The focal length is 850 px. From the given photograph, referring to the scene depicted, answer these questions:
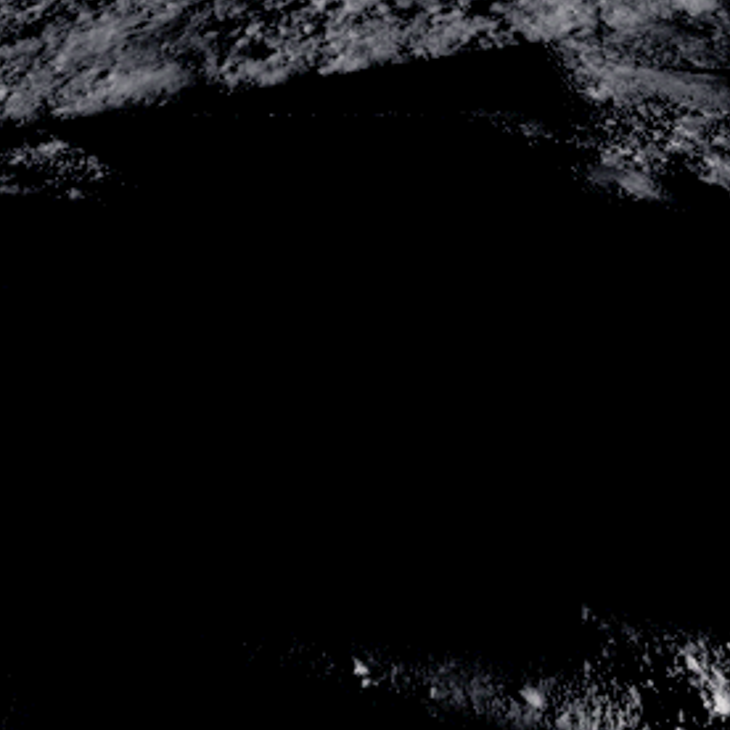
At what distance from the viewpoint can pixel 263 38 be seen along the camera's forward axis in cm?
920

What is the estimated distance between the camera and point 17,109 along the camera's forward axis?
715 centimetres

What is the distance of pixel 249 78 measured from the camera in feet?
27.3

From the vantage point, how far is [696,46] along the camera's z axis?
10111mm

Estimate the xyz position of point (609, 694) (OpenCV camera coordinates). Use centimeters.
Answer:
(48, 68, 201)

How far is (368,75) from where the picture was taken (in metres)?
8.64

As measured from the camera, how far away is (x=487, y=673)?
198 centimetres

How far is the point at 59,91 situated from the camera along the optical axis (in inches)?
298

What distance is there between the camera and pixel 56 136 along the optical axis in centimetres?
659

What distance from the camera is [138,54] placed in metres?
8.48
